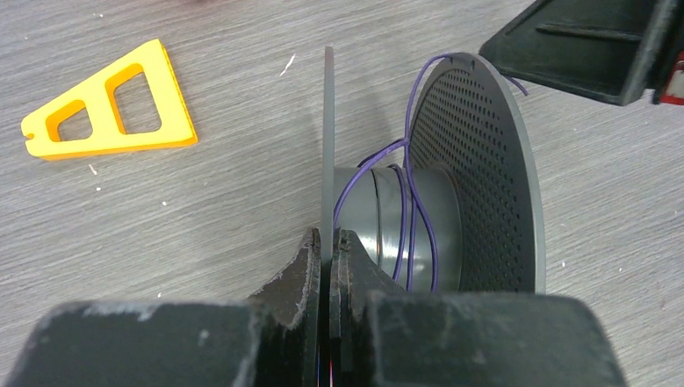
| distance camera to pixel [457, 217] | 6.9 inches |
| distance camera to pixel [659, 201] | 13.2 inches |
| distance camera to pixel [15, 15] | 13.1 inches |
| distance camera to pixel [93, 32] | 13.2 inches |
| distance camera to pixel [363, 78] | 13.4 inches |
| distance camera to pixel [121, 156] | 12.4 inches |
